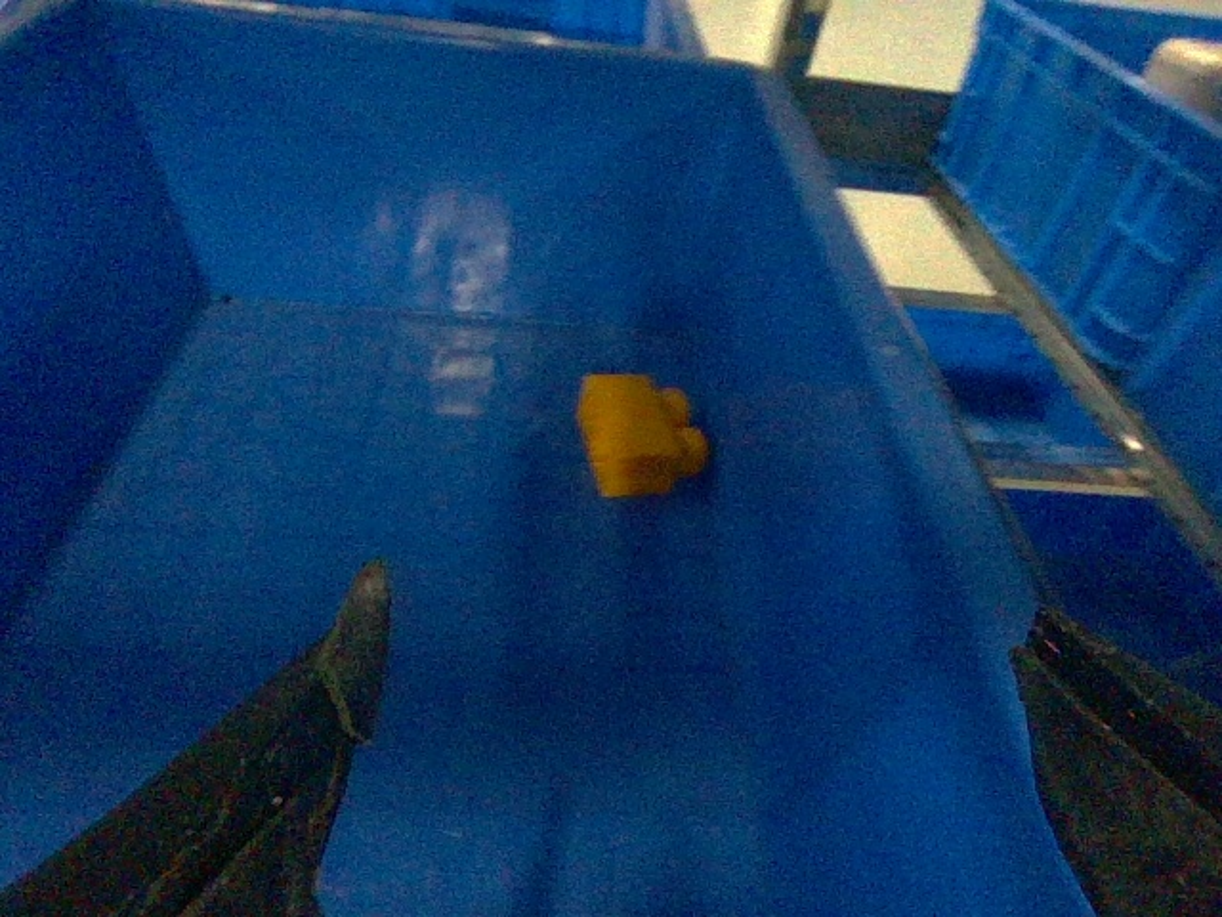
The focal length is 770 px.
Query: Teleop here, how wide is the orange-yellow block so I can set the jaws, in m? Tell me briefly.
Result: About 0.061 meters.
